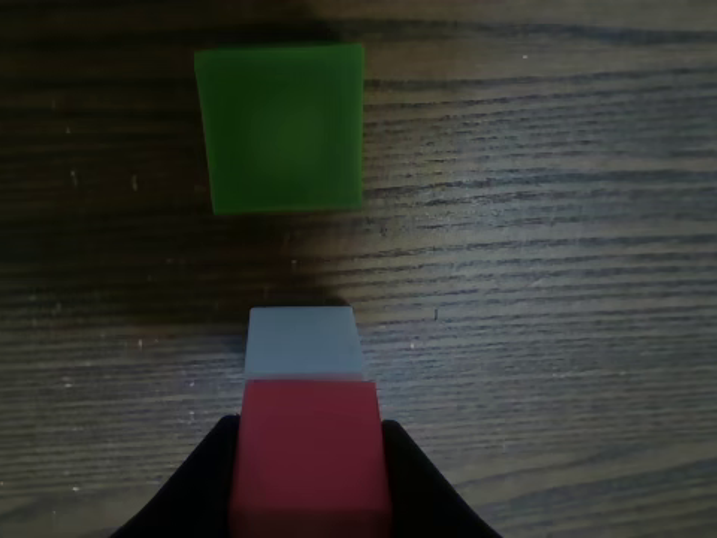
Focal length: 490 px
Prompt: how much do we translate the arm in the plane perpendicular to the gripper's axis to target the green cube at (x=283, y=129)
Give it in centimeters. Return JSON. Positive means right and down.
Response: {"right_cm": 0, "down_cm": -6}

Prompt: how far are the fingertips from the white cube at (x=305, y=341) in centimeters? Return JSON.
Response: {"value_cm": 2}

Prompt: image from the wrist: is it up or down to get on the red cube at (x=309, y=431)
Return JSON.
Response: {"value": "up"}

